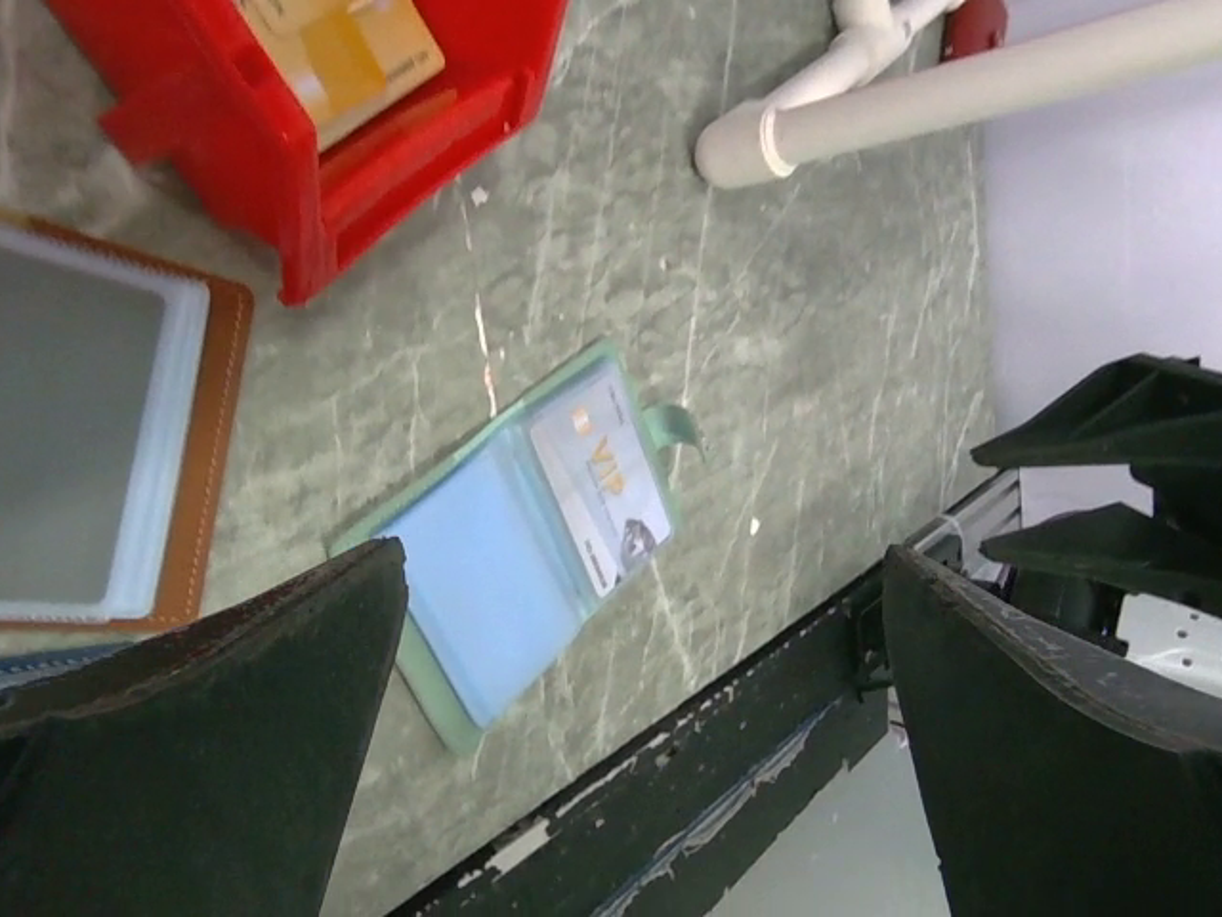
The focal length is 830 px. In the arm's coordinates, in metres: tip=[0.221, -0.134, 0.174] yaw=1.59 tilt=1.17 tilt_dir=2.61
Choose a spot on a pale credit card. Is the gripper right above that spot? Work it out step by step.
Pale credit card: at (583, 428)
Spot straight below the gripper: (238, 521)
Offset right in the picture ≈ 0.136 m
Offset up in the picture ≈ 0.035 m
Picture right, in the arm's axes = (cos(yaw), sin(yaw)) = (cos(1.59), sin(1.59)) = (-0.019, 1.000)
Picture up, in the arm's axes = (-sin(yaw), cos(yaw)) = (-1.000, -0.019)
Move = offset right · picture right + offset up · picture up = 0.136 · (-0.019, 1.000) + 0.035 · (-1.000, -0.019) = (-0.038, 0.135) m
Target = tip + move = (0.221, -0.134) + (-0.038, 0.135) = (0.183, 0.001) m
Distance to move = √((-0.038)² + 0.135²) = 0.140 m
Lined up (within 0.02 m)? 0.140 ≥ 0.02, so no
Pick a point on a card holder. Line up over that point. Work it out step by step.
Card holder: at (531, 524)
Spot straight below the gripper: (238, 521)
Offset right in the picture ≈ 0.110 m
Offset up in the picture ≈ -0.004 m
Picture right, in the arm's axes = (cos(yaw), sin(yaw)) = (cos(1.59), sin(1.59)) = (-0.019, 1.000)
Picture up, in the arm's axes = (-sin(yaw), cos(yaw)) = (-1.000, -0.019)
Move = offset right · picture right + offset up · picture up = 0.110 · (-0.019, 1.000) + (-0.004) · (-1.000, -0.019) = (0.002, 0.110) m
Target = tip + move = (0.221, -0.134) + (0.002, 0.110) = (0.223, -0.024) m
Distance to move = √(0.002² + 0.110²) = 0.110 m
Lined up already (within 0.02 m)? 0.110 ≥ 0.02, so no
